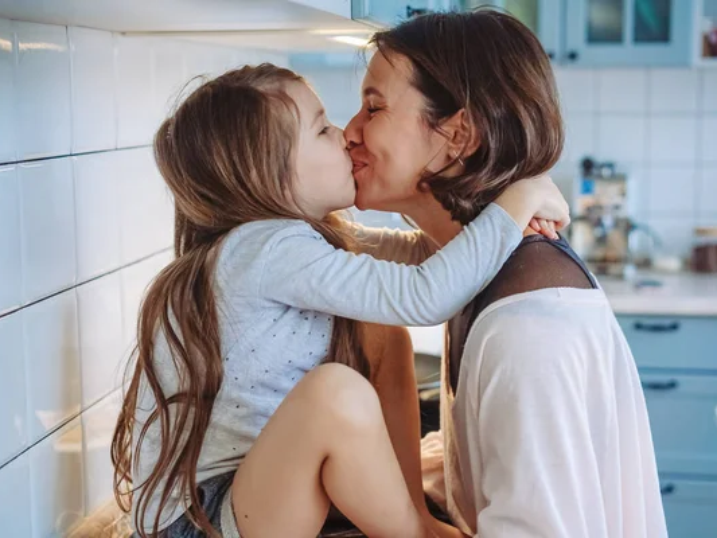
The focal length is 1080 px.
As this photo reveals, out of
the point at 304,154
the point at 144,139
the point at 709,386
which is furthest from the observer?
the point at 709,386

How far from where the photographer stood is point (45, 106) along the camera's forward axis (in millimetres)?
1221

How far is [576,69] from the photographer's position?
353 centimetres

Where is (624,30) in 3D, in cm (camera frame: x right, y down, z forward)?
(78, -70, 316)

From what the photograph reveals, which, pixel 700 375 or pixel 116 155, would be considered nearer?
pixel 116 155

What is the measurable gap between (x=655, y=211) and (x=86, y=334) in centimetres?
256

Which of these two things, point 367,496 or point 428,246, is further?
point 428,246

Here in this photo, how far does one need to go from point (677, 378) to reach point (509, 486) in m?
2.02

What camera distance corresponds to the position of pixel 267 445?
1.10 metres

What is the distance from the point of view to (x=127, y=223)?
1502mm

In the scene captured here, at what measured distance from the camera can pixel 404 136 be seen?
4.49 feet

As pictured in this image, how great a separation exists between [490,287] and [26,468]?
56cm

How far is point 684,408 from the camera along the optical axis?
3046 mm

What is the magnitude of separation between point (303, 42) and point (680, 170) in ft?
7.08

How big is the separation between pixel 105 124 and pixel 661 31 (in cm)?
217

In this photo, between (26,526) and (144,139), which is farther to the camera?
(144,139)

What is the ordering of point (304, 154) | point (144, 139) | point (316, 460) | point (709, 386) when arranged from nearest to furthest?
point (316, 460) → point (304, 154) → point (144, 139) → point (709, 386)

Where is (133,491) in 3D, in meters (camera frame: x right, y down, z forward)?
(-0.25, 0.25, 1.22)

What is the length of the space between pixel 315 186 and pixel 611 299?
73.3 inches

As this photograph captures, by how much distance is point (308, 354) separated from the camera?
4.20 feet

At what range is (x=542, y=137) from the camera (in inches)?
53.2

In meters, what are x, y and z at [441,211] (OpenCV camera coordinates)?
(0.11, -0.08, 1.43)

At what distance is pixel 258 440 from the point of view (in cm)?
112
